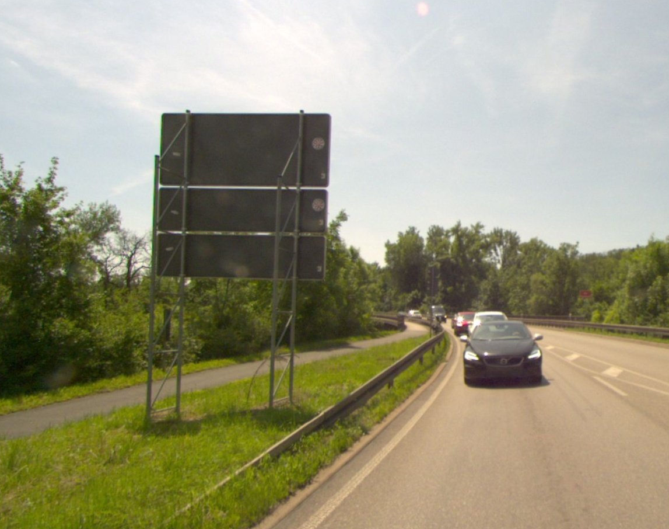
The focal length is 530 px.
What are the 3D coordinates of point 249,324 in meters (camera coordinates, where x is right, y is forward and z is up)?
(-3.01, 23.52, -2.50)

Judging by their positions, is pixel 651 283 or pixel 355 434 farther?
pixel 651 283

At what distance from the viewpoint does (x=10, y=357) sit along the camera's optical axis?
15022 mm

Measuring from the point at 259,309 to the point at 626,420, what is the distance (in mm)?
20786

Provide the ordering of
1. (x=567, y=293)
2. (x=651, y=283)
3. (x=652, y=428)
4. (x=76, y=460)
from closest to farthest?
(x=652, y=428)
(x=76, y=460)
(x=651, y=283)
(x=567, y=293)

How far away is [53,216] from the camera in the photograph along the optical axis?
17.8 metres

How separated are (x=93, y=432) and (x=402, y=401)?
5.12 meters

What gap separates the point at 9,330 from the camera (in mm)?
15135

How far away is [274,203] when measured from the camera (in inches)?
351

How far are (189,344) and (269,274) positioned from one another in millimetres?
11783

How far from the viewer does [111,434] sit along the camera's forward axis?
9.08 metres

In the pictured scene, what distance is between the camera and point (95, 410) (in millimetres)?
13190

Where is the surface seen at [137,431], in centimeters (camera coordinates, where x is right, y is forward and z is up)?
(-260, 858, -241)

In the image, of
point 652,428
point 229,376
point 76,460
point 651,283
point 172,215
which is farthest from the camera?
point 651,283

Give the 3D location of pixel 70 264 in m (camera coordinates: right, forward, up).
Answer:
(-6.65, 17.52, -0.15)

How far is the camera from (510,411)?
27.9ft

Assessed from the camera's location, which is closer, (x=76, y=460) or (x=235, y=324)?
(x=76, y=460)

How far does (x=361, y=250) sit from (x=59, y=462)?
2777cm

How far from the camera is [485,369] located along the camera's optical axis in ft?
34.9

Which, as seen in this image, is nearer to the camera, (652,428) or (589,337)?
(652,428)

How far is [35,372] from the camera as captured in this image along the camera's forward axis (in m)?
15.3

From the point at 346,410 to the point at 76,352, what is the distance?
35.6ft

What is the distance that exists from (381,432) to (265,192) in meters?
4.62
